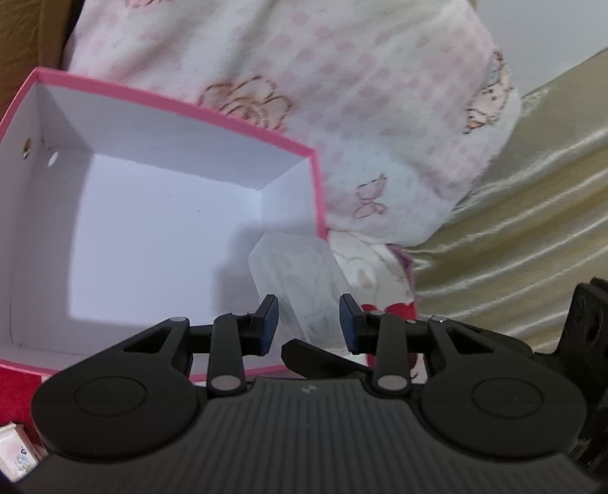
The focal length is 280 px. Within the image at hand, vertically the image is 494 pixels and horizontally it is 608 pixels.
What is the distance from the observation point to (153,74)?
190 millimetres

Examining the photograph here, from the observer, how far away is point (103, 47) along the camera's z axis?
0.152 m

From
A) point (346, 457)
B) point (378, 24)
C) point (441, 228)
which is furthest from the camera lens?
point (441, 228)

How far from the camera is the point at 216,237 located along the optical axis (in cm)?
30.3

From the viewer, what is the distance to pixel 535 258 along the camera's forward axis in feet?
1.784

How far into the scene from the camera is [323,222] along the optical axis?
0.267 m

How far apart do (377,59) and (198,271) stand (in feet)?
0.926

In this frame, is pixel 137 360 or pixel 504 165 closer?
pixel 137 360

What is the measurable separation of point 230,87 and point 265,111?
46 millimetres

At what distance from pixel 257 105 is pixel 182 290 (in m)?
0.196

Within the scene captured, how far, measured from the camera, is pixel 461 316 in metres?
0.694

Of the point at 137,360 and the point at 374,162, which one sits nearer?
the point at 137,360

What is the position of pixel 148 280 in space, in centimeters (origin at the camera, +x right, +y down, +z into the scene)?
(-15.2, 4.3, 24.0)

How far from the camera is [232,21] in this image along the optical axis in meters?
0.174

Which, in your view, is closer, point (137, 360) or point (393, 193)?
point (137, 360)

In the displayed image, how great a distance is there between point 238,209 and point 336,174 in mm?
124

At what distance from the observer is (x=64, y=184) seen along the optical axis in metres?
0.200

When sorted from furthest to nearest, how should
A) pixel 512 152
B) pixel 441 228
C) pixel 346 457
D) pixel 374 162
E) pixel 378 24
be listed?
pixel 441 228 → pixel 512 152 → pixel 374 162 → pixel 378 24 → pixel 346 457

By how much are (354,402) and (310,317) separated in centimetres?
9.9

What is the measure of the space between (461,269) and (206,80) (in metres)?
0.776

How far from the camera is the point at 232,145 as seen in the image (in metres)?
0.259

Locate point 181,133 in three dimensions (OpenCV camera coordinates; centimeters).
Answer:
(-11.4, -9.2, 22.9)

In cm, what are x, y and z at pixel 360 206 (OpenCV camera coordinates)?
(7.5, -3.9, 38.8)
